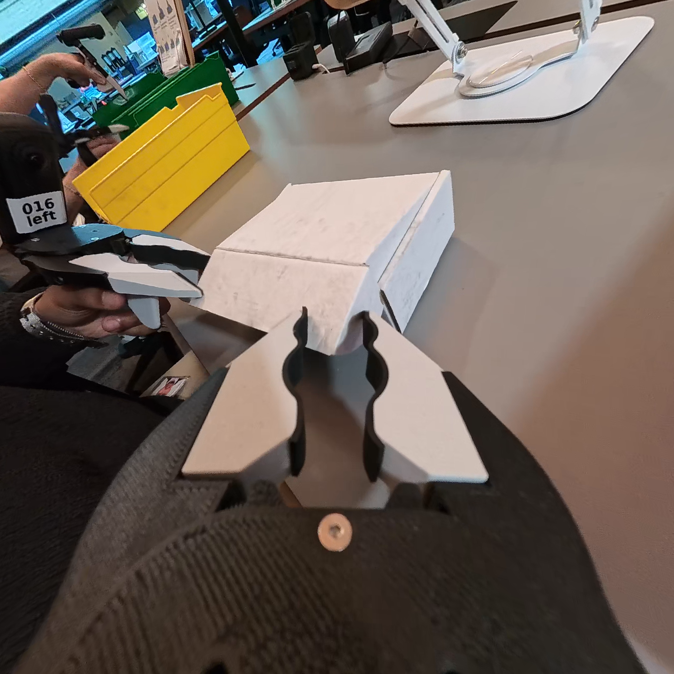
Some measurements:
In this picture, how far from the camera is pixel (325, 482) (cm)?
The camera is 17.0 centimeters from pixel (325, 482).
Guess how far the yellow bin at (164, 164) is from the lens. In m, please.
I'd say 0.460 meters.
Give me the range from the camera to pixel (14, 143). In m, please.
It's 0.199 meters away.
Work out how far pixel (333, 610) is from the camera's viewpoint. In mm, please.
41 millimeters, roughly.
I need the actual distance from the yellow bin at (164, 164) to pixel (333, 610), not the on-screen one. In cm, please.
That's roughly 59.7 centimeters.
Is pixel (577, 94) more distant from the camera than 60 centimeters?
no
